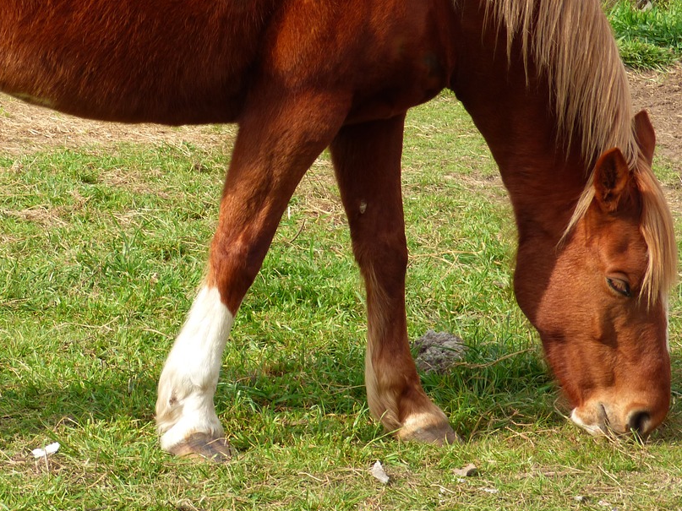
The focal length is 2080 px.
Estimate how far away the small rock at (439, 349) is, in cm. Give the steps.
Opposite edges: (411, 348), (467, 348)
Physical size ≈ 19.6 cm
Apparent size = 467 − 411 = 56 px
Distance = focal length × physical size / apparent size = 2080 × 19.6 / 56 = 728.0 cm
